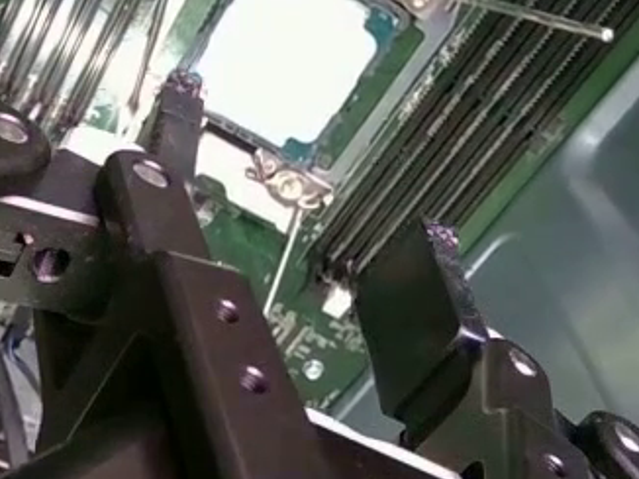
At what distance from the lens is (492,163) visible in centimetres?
25.4

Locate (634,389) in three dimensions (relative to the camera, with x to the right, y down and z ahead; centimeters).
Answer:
(7.2, 3.5, 18.8)

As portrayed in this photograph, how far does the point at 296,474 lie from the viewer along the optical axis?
0.228 ft

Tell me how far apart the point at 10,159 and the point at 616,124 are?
0.651 feet

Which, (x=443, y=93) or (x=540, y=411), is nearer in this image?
(x=540, y=411)

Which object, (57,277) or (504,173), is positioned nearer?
(57,277)

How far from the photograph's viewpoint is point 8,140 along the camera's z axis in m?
0.10

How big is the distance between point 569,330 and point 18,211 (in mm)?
163

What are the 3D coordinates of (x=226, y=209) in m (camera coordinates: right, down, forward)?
(-0.031, -0.010, 0.260)

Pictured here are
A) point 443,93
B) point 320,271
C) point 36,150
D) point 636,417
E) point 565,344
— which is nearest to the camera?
point 36,150

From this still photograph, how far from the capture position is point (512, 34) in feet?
0.77

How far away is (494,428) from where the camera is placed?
102mm

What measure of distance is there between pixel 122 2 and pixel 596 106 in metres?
0.15

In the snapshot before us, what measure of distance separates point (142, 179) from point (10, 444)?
0.560 feet

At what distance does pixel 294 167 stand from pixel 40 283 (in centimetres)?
15.5

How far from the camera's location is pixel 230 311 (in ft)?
0.28

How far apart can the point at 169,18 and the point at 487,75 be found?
9.6 cm

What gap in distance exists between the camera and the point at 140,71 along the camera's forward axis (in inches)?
8.99

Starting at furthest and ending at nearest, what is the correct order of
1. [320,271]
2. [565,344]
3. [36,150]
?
1. [320,271]
2. [565,344]
3. [36,150]

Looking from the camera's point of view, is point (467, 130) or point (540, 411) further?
point (467, 130)

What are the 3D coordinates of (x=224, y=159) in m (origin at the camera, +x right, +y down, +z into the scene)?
(-0.030, -0.025, 0.245)

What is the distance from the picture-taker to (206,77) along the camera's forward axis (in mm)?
227

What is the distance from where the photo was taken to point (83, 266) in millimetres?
102
